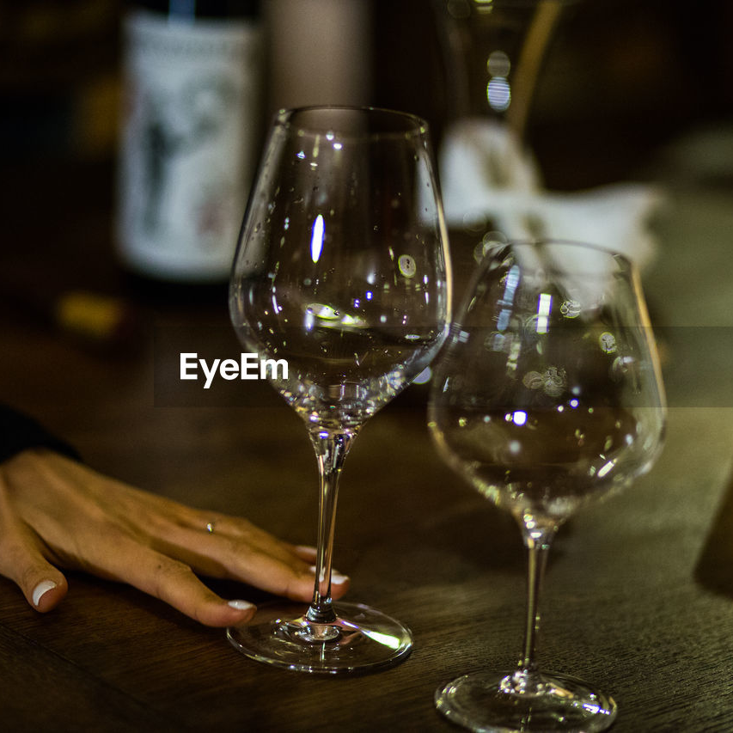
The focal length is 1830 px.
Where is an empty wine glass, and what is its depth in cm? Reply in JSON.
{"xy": [338, 327], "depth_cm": 68.0}
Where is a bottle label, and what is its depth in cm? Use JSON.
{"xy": [187, 144], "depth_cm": 102.5}
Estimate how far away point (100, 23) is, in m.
1.371
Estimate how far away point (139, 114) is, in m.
1.033
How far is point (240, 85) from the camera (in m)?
1.029
